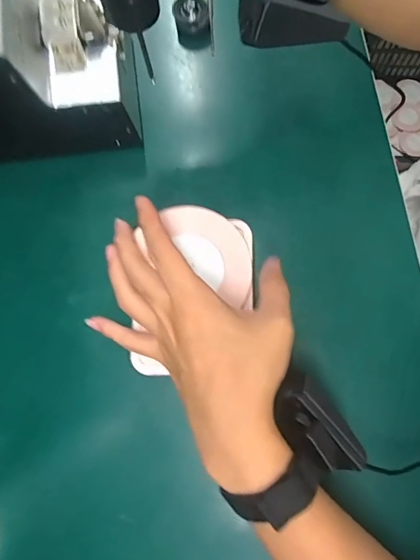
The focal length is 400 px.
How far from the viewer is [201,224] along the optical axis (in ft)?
1.090

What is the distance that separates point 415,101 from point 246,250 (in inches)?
40.94

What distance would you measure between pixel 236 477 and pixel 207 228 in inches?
7.15

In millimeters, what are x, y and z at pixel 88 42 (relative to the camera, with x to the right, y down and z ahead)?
(-91, -192, 320)

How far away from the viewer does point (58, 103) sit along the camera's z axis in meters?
0.324

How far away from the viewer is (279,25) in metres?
0.231

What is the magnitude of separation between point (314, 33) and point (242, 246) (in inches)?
6.45

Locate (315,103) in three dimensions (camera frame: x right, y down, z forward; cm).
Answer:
(11.3, -18.2, 38.4)

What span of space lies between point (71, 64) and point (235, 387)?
283 millimetres

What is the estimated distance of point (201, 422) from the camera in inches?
10.40

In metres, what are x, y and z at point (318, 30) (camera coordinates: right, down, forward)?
(0.074, -0.164, 0.241)

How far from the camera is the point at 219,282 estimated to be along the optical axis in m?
0.323

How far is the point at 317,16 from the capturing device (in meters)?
0.234

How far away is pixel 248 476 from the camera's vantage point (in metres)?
0.256

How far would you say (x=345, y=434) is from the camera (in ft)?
0.919

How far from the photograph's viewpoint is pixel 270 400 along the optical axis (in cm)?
25.8
